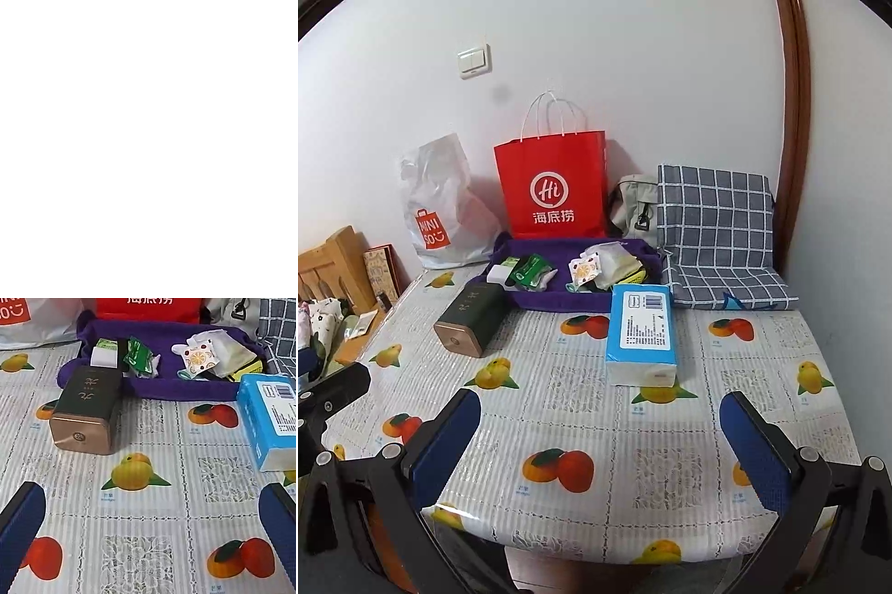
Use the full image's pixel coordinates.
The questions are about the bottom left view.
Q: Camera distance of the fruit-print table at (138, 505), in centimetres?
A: 35
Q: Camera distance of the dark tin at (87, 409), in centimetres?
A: 38
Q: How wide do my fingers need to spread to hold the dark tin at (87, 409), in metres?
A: 0.08
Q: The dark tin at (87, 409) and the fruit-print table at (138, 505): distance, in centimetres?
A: 14
